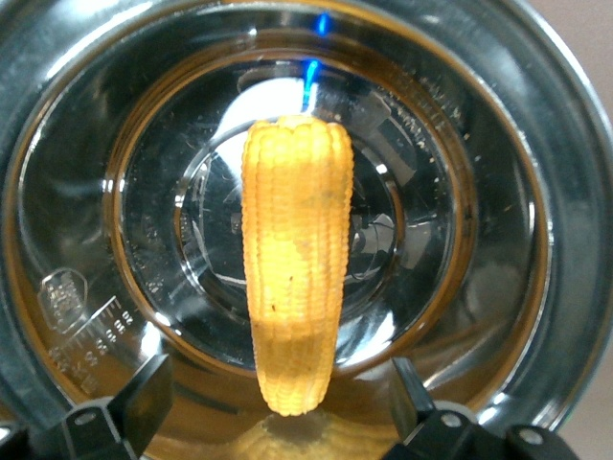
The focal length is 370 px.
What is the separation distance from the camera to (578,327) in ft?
0.441

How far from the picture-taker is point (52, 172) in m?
0.154

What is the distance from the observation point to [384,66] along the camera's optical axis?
6.34 inches

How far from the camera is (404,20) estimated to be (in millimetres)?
122

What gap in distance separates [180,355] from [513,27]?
21.8 centimetres

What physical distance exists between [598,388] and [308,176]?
30.1 centimetres

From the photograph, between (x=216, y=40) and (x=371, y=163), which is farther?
(x=371, y=163)

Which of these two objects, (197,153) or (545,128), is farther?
(197,153)

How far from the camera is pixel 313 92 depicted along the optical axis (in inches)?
7.39

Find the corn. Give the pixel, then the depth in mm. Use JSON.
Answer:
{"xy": [295, 298], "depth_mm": 166}

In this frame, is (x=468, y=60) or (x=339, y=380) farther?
(x=339, y=380)

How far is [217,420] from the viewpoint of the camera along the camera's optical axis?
0.197 meters

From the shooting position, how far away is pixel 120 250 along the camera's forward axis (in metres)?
0.201

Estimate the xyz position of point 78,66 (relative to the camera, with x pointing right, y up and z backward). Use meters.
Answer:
(-0.083, 0.059, -0.131)

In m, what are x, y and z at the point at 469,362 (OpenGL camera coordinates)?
(0.075, -0.061, -0.171)

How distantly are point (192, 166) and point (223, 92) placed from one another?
46mm

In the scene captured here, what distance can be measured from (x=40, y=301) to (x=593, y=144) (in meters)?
0.217

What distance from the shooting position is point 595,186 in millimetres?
118
